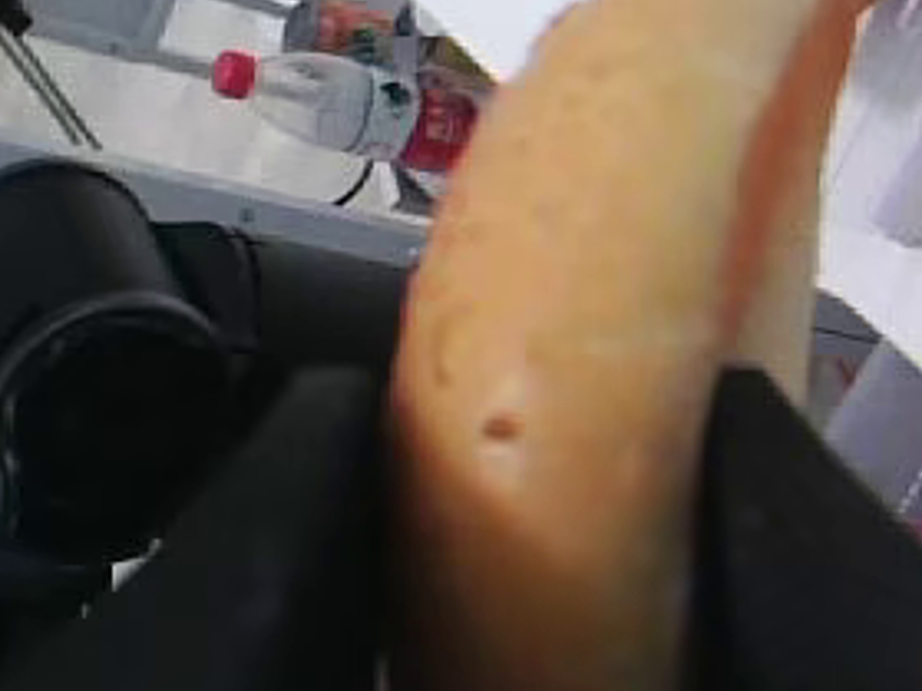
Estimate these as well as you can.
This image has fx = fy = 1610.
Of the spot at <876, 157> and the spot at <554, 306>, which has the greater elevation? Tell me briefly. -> The spot at <554, 306> is higher.
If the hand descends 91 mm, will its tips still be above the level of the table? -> yep
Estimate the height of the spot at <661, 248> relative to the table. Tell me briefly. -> Its height is 232 mm.
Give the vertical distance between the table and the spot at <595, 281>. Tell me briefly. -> Its height is 236 mm.
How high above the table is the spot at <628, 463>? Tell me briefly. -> It's 234 mm up.
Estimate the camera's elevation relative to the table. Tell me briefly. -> It's 296 mm up.
